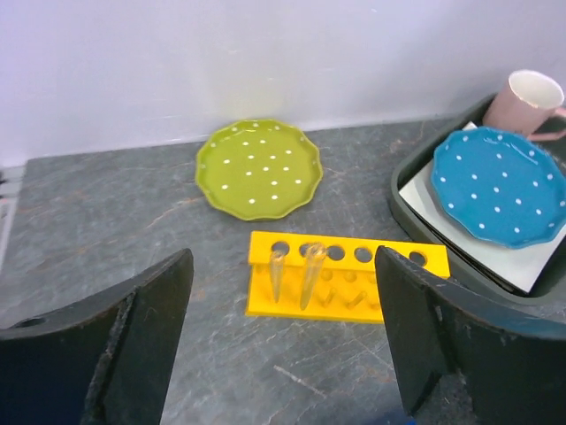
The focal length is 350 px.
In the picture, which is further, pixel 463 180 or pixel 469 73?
pixel 469 73

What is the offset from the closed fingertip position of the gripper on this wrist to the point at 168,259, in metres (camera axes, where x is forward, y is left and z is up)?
(-0.022, 0.042, 0.002)

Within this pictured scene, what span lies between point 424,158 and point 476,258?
167mm

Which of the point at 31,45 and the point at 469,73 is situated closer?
the point at 31,45

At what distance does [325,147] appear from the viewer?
0.59 meters

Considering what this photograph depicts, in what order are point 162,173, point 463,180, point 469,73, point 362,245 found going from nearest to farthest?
1. point 362,245
2. point 463,180
3. point 162,173
4. point 469,73

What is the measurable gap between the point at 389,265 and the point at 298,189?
41.0cm

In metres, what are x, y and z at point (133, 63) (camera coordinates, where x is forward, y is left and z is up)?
(0.459, 0.207, 0.201)

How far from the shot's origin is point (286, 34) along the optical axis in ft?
1.54

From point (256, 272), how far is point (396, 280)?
0.35 meters

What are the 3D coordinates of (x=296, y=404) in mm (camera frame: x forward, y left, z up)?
(399, -10, -220)

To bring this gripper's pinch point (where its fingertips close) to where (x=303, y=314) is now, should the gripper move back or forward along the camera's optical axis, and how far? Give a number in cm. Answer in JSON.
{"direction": "forward", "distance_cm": 29.1}

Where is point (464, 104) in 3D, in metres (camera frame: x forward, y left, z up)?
(0.651, -0.335, 0.208)

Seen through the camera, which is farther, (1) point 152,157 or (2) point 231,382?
(1) point 152,157

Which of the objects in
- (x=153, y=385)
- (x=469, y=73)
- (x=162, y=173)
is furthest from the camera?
(x=469, y=73)

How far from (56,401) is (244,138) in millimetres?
542

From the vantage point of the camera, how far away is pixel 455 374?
8.0cm

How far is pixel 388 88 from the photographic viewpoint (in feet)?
1.92

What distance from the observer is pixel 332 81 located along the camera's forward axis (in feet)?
1.81

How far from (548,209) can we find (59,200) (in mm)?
717

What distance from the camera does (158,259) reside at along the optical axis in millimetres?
479

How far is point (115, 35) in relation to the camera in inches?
16.70

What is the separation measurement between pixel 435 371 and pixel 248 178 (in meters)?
0.47

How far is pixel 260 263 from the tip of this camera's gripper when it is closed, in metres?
0.25

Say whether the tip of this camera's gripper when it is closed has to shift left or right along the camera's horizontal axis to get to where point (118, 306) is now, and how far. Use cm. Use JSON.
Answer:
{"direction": "left", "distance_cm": 4.1}

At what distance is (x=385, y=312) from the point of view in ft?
0.45

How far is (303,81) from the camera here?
540 mm
